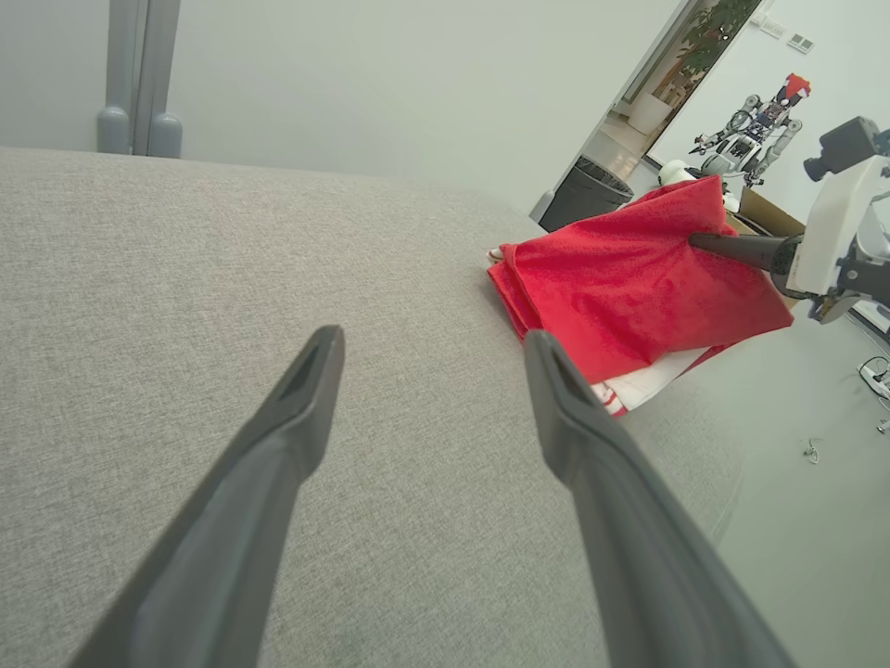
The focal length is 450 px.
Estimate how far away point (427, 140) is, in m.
0.941
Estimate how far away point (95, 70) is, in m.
0.573
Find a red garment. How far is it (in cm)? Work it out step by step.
Location: (636, 295)
Edges: (611, 214), (662, 354)
Span in the image = √((662 − 611)² + (354 − 214)²) = 149 px
Physical span ≈ 12.7 cm
Distance = focal length × physical span / span in the image = 450 × 12.7 / 149 = 38.4 cm
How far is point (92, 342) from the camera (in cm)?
21.5
